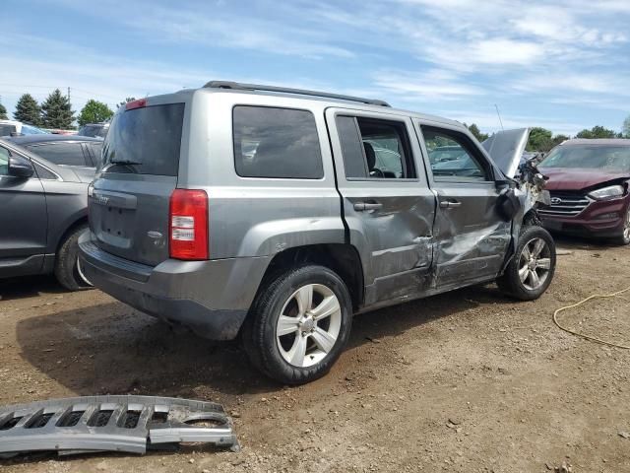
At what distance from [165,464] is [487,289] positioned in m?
4.25

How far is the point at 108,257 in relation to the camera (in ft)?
11.2

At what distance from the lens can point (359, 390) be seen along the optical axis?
11.0 feet

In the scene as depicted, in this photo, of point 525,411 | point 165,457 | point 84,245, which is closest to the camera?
point 165,457

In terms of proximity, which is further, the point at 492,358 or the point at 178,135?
the point at 492,358

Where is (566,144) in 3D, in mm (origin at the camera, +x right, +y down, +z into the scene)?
(5131, -1878, 10289)

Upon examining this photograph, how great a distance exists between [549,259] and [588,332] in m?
1.09

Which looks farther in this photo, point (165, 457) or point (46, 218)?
point (46, 218)

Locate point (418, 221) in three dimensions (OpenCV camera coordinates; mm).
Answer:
(810, -119, 3936)

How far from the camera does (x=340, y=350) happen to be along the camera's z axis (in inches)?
139

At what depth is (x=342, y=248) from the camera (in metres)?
3.49

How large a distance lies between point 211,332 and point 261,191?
2.90ft

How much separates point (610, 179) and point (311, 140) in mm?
7042

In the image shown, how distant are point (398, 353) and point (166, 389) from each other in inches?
69.3

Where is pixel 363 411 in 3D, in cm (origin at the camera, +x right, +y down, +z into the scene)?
(30, 107, 310)

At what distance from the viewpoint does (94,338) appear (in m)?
4.13

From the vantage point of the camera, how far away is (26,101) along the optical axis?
244 ft

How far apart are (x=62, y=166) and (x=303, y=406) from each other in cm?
388

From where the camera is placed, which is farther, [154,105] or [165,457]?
[154,105]

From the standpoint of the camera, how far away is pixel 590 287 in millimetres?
5938

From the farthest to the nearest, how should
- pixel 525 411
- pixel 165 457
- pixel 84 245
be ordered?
pixel 84 245
pixel 525 411
pixel 165 457

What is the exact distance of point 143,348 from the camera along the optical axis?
12.9 feet

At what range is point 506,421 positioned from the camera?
119 inches
